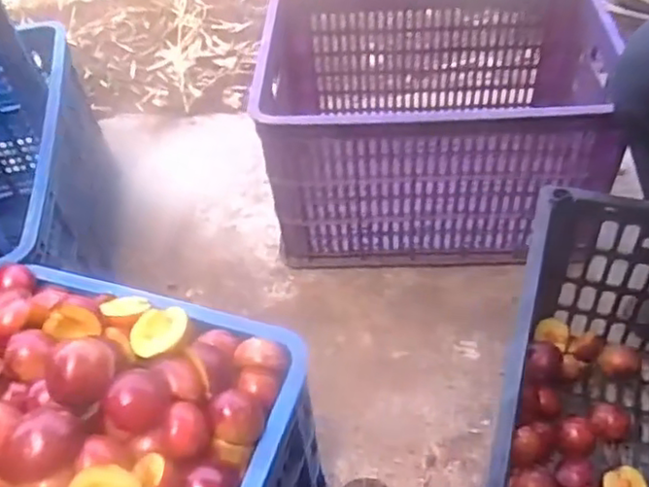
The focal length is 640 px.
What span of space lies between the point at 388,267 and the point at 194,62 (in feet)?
2.72

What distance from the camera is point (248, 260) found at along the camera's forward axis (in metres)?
1.10

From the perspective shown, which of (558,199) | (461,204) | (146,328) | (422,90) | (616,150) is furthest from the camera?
(422,90)

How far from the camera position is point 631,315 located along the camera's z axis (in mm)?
829

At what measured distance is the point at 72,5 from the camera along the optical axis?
184.6 cm

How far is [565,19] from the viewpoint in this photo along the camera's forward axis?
102.6 cm

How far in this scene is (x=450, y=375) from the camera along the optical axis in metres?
0.93

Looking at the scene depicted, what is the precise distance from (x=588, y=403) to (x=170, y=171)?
0.84m

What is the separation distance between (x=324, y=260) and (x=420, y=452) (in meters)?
0.35

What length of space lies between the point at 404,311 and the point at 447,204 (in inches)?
7.13

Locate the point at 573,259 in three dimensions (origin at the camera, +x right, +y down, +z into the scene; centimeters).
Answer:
(31.3, 1.9, 79.3)

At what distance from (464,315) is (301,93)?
1.596 feet

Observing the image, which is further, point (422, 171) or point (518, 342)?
point (422, 171)

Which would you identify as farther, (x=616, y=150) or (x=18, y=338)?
(x=616, y=150)

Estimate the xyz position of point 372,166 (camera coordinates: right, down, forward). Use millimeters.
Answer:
(68, -109, 902)

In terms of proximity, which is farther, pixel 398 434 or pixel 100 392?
pixel 398 434

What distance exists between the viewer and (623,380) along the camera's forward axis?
85.0 cm

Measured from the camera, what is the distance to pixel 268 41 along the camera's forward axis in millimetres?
948

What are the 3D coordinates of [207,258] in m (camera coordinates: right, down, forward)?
(-0.200, 0.025, 1.102)

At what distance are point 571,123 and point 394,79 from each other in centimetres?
43.7

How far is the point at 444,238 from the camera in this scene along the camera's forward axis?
1017 millimetres

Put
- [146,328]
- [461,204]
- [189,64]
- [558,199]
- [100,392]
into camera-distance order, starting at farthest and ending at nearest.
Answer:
1. [189,64]
2. [461,204]
3. [558,199]
4. [146,328]
5. [100,392]

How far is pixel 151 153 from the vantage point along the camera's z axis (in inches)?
50.19
